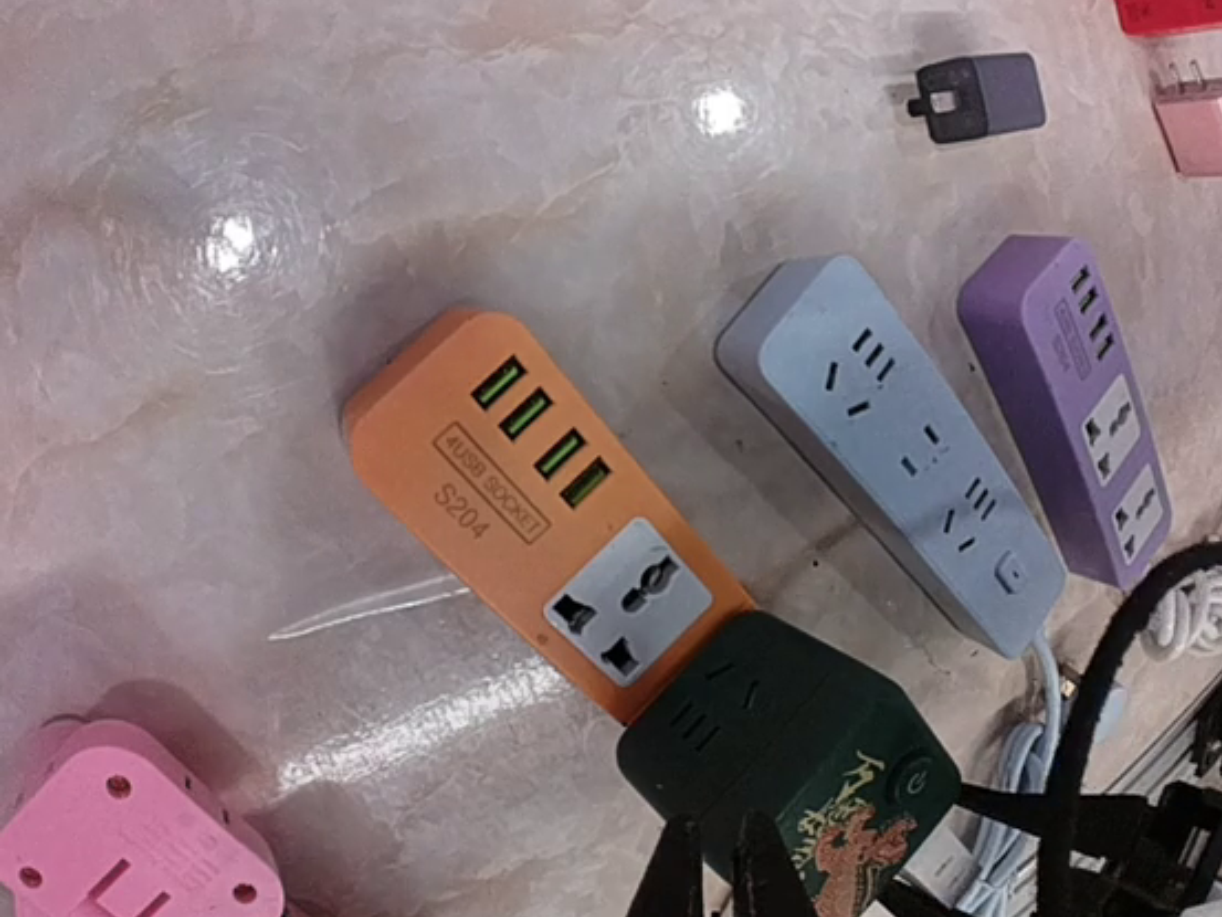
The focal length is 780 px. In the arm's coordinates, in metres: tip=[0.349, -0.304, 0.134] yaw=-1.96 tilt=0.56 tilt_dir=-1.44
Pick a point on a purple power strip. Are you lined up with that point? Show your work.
Purple power strip: pixel (1039, 319)
Where the gripper would land: (520, 610)
Offset right in the picture ~ 0.178 m
Offset up in the picture ~ 0.063 m
Picture right, in the arm's axes = (cos(yaw), sin(yaw)) = (cos(-1.96), sin(-1.96)) = (-0.379, -0.925)
Picture up, in the arm's axes = (-sin(yaw), cos(yaw)) = (0.925, -0.379)
Move = offset right * picture right + offset up * picture up = 0.178 * (-0.379, -0.925) + 0.063 * (0.925, -0.379) = (-0.009, -0.189) m
New position = tip + move = (0.349, -0.304) + (-0.009, -0.189) = (0.340, -0.493) m
Distance to move = sqrt((-0.009)**2 + (-0.189)**2) = 0.189 m
Lined up (within 0.02 m)? 0.189 >= 0.02, so no
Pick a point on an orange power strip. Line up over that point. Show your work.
Orange power strip: pixel (473, 436)
Where the gripper would land: (520, 610)
Offset right in the picture ~ -0.007 m
Offset up in the picture ~ 0.041 m
Picture right, in the arm's axes = (cos(yaw), sin(yaw)) = (cos(-1.96), sin(-1.96)) = (-0.379, -0.925)
Picture up, in the arm's axes = (-sin(yaw), cos(yaw)) = (0.925, -0.379)
Move = offset right * picture right + offset up * picture up = -0.007 * (-0.379, -0.925) + 0.041 * (0.925, -0.379) = (0.041, -0.009) m
New position = tip + move = (0.349, -0.304) + (0.041, -0.009) = (0.390, -0.313) m
Distance to move = sqrt(0.041**2 + (-0.009)**2) = 0.042 m
Lined up already (within 0.02 m)? 0.042 >= 0.02, so no
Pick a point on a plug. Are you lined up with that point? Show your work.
Plug: pixel (818, 348)
Where the gripper would land: (520, 610)
Offset right in the picture ~ 0.086 m
Offset up in the picture ~ 0.056 m
Picture right, in the arm's axes = (cos(yaw), sin(yaw)) = (cos(-1.96), sin(-1.96)) = (-0.379, -0.925)
Picture up, in the arm's axes = (-sin(yaw), cos(yaw)) = (0.925, -0.379)
Move = offset right * picture right + offset up * picture up = 0.086 * (-0.379, -0.925) + 0.056 * (0.925, -0.379) = (0.019, -0.101) m
New position = tip + move = (0.349, -0.304) + (0.019, -0.101) = (0.368, -0.405) m
Distance to move = sqrt(0.019**2 + (-0.101)**2) = 0.103 m
Lined up (within 0.02 m)? 0.103 >= 0.02, so no
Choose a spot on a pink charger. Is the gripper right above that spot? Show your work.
Pink charger: pixel (1201, 111)
Where the gripper would land: (520, 610)
Offset right in the picture ~ 0.316 m
Offset up in the picture ~ 0.165 m
Picture right, in the arm's axes = (cos(yaw), sin(yaw)) = (cos(-1.96), sin(-1.96)) = (-0.379, -0.925)
Picture up, in the arm's axes = (-sin(yaw), cos(yaw)) = (0.925, -0.379)
Move = offset right * picture right + offset up * picture up = 0.316 * (-0.379, -0.925) + 0.165 * (0.925, -0.379) = (0.033, -0.355) m
New position = tip + move = (0.349, -0.304) + (0.033, -0.355) = (0.382, -0.659) m
Distance to move = sqrt(0.033**2 + (-0.355)**2) = 0.357 m
Lined up (within 0.02 m)? 0.357 >= 0.02, so no
